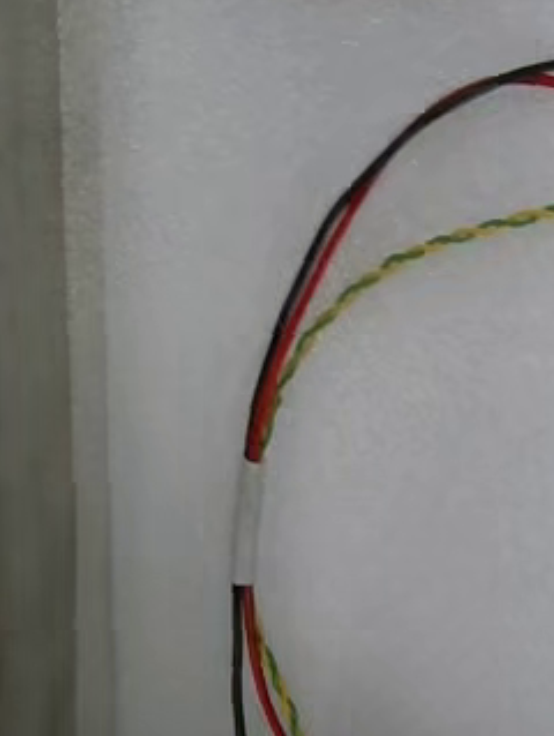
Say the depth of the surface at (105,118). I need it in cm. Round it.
It's about 16 centimetres away.

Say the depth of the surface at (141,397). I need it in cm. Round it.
It's about 17 centimetres away.

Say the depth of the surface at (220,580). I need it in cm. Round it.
It's about 18 centimetres away.

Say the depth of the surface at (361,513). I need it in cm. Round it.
It's about 17 centimetres away.

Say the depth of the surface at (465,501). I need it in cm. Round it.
It's about 17 centimetres away.

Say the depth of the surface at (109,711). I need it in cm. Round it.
It's about 18 centimetres away.

